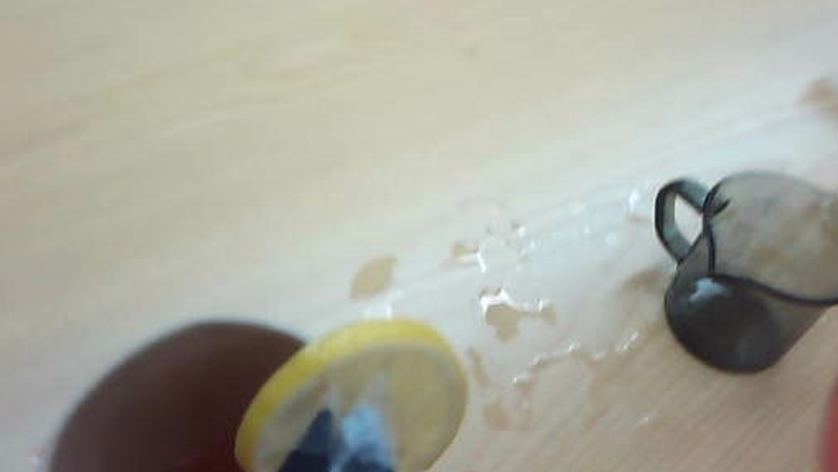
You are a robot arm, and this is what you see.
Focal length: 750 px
| the paper cup at <159, 438> horizontal offset from tool tip (meters; positive means right) | -0.059 |
| fingertip plane to the paper cup at <159, 438> (meters) | 0.072 |
| viewer distance to the lemon slice at <353, 396> (meters) | 0.173 |
